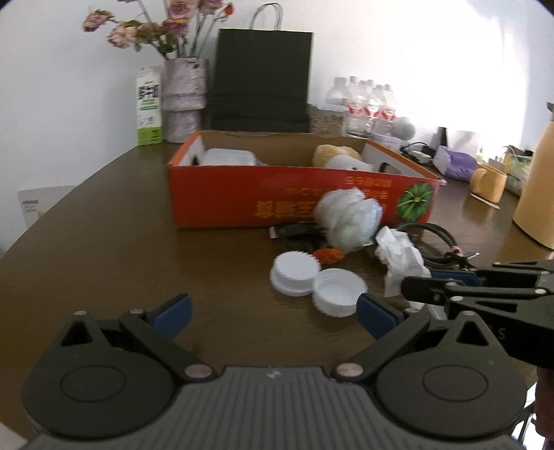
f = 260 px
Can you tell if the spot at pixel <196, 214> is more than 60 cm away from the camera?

nope

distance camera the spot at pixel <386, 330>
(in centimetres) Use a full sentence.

Along the camera's viewing axis, the spot at pixel <386, 330> is 10.1 cm out.

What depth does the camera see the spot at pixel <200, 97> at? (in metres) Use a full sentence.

The spot at pixel <200, 97> is at a depth of 0.599 m.

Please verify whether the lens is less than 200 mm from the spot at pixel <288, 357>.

yep

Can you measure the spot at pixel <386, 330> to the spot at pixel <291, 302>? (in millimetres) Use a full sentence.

The distance of the spot at pixel <386, 330> from the spot at pixel <291, 302> is about 100 mm.

